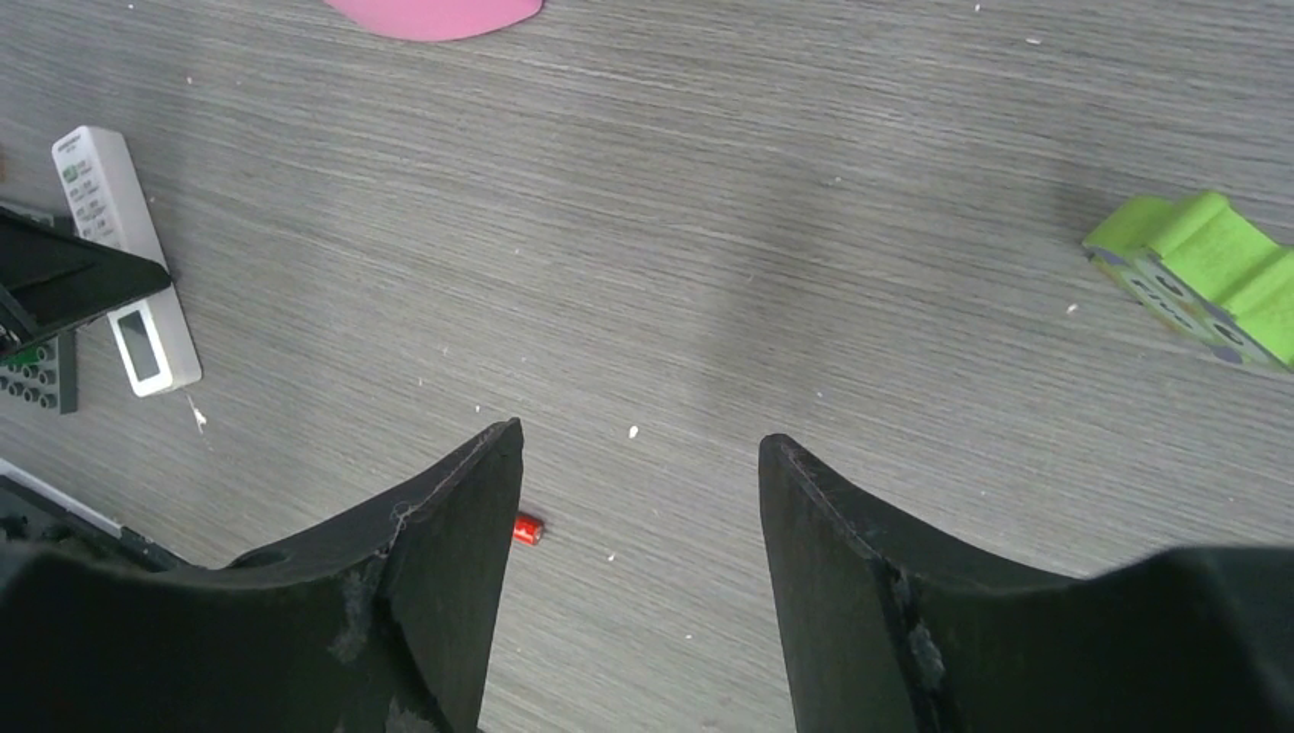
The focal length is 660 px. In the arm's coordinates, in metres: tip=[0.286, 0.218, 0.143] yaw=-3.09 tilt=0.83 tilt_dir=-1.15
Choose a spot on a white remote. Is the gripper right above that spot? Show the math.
White remote: pixel (92, 156)
Going straight down, the gripper lands at: (759, 375)
Gap right in the image ≈ -0.367 m
Gap up in the image ≈ 0.106 m
Image right, in the arm's axes = (cos(yaw), sin(yaw)) = (cos(-3.09), sin(-3.09)) = (-0.999, -0.052)
Image up, in the arm's axes = (-sin(yaw), cos(yaw)) = (0.052, -0.999)
Move = gap right · image right + gap up · image up = -0.367 · (-0.999, -0.052) + 0.106 · (0.052, -0.999) = (0.372, -0.087) m
Target = tip + move = (0.286, 0.218) + (0.372, -0.087) = (0.658, 0.131) m
Length of the move = √(0.372² + (-0.087)²) = 0.382 m
Lined up (within 0.02 m)? 0.382 ≥ 0.02, so no
